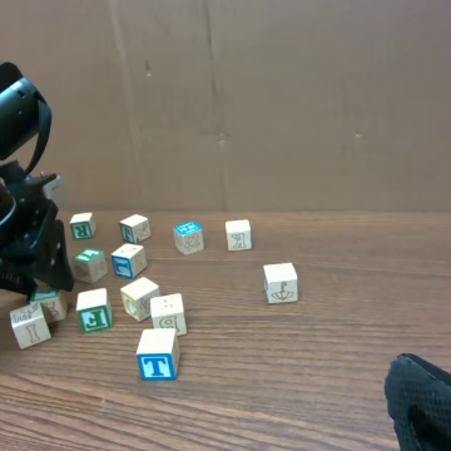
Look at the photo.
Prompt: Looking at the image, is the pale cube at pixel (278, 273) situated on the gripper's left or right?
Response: Right

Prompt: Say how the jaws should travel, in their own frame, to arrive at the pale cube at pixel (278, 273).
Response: Right 0.084 metres, down 0.145 metres and forward 0.282 metres

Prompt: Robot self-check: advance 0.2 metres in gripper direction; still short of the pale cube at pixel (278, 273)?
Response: Yes

